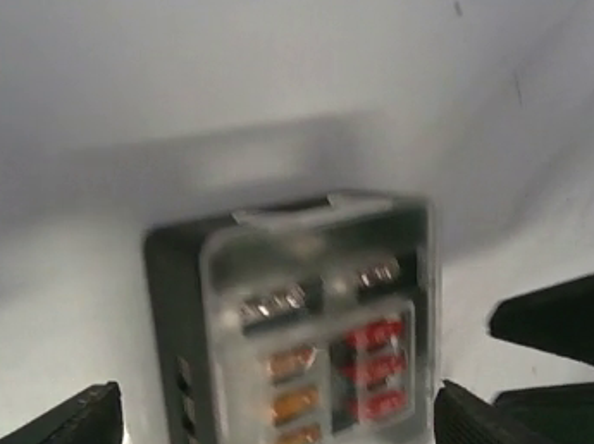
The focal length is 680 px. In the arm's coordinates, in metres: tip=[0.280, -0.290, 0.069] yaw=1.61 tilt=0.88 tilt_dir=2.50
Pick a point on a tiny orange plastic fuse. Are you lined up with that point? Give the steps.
Tiny orange plastic fuse: pixel (290, 403)
Spot straight below the gripper: (189, 350)
Error right in the picture ≈ 0.027 m
Error up in the picture ≈ -0.018 m
Picture right, in the arm's axes = (cos(yaw), sin(yaw)) = (cos(1.61), sin(1.61)) = (-0.039, 0.999)
Picture up, in the arm's axes = (-sin(yaw), cos(yaw)) = (-0.999, -0.039)
Move = error right × picture right + error up × picture up = 0.027 × (-0.039, 0.999) + (-0.018) × (-0.999, -0.039) = (0.017, 0.028) m
New position = tip + move = (0.280, -0.290) + (0.017, 0.028) = (0.297, -0.262) m
Length of the move = √(0.017² + 0.028²) = 0.033 m
Lined up (within 0.02 m)? 0.033 ≥ 0.02, so no
